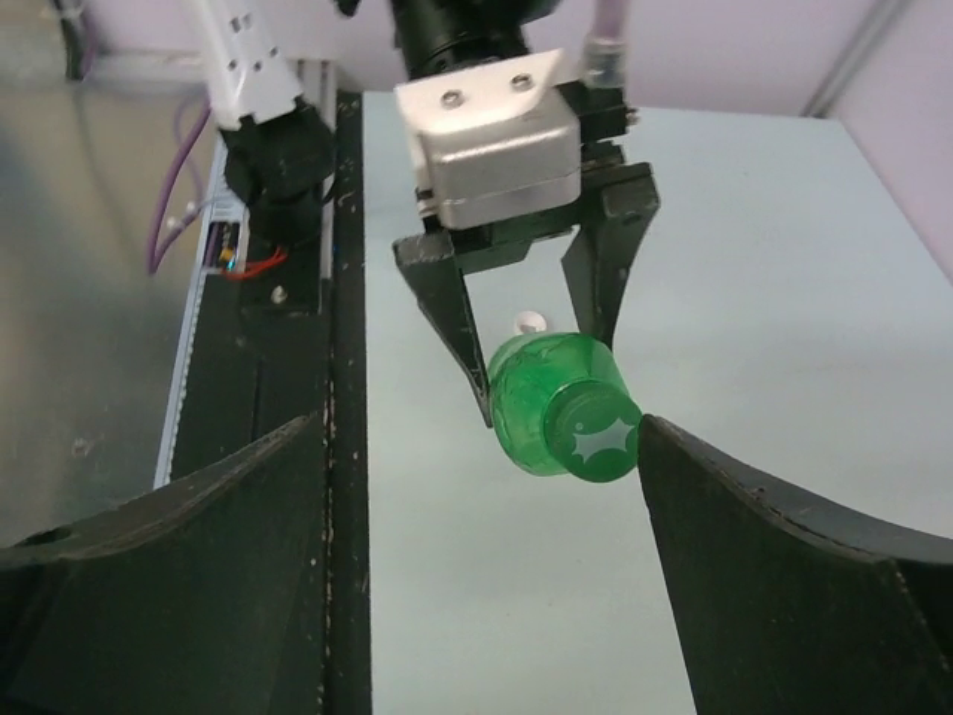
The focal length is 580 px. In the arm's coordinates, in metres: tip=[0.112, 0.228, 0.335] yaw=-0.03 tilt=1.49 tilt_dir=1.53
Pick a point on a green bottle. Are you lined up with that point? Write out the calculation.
Green bottle: pixel (568, 416)
Going straight down, the gripper lands at: (411, 636)
Error right in the picture: about 0.031 m
Error up in the picture: about 0.017 m
Picture right, in the arm's axes = (cos(yaw), sin(yaw)) = (cos(-0.03), sin(-0.03)) = (1.000, -0.030)
Picture up, in the arm's axes = (-sin(yaw), cos(yaw)) = (0.030, 1.000)
Move = error right * picture right + error up * picture up = 0.031 * (1.000, -0.030) + 0.017 * (0.030, 1.000) = (0.032, 0.016) m
New position = tip + move = (0.112, 0.228) + (0.032, 0.016) = (0.144, 0.244) m
Distance to move = sqrt(0.032^2 + 0.016^2) = 0.036 m
Lined up (within 0.02 m)? 0.036 >= 0.02, so no
